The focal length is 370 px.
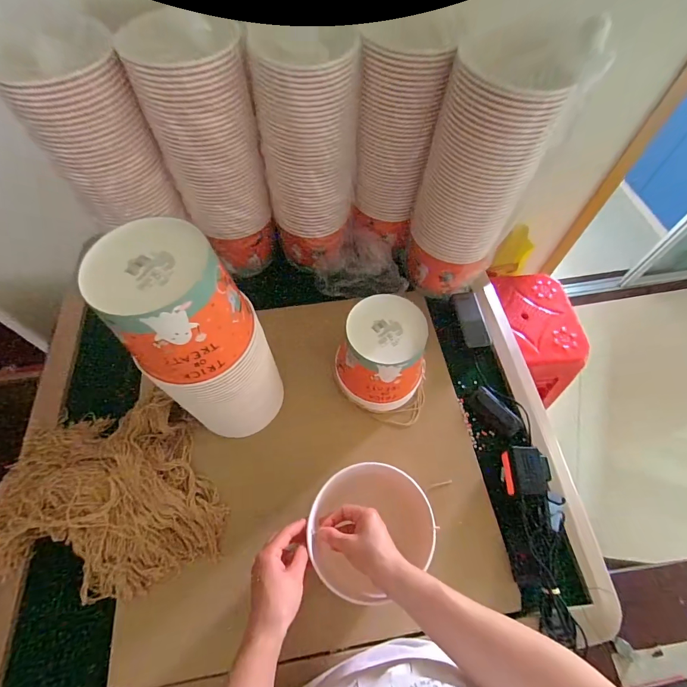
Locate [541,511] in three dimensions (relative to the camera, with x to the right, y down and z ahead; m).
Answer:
(0.308, 0.260, 0.567)

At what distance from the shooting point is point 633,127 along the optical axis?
0.998 metres

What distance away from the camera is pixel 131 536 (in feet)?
1.796

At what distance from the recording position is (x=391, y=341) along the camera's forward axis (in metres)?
0.581

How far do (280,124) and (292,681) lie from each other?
80.7cm

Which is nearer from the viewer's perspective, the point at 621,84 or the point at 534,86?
the point at 534,86

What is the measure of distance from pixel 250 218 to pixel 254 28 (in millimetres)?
286

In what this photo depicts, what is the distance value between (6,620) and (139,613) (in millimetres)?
197

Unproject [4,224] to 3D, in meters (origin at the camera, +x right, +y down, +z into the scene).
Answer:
(-0.877, -0.309, 0.966)

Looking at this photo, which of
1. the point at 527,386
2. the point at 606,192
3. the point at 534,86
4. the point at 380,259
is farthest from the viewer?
the point at 606,192

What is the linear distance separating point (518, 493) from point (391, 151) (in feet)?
1.980

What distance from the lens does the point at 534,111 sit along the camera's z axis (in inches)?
18.79

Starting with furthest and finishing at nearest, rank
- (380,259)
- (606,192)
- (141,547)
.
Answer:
(606,192), (380,259), (141,547)

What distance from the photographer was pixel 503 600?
0.546 meters

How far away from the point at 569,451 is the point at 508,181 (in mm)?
1343

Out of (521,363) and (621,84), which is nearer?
(521,363)

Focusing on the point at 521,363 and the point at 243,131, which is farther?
the point at 521,363

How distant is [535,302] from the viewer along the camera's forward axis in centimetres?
101.9

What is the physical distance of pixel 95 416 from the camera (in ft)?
2.204

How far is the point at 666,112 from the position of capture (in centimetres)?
93.6

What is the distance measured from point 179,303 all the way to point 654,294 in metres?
2.815

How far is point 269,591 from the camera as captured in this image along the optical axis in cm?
39.8

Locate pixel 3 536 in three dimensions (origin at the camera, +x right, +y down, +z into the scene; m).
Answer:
(-0.507, 0.289, 0.554)
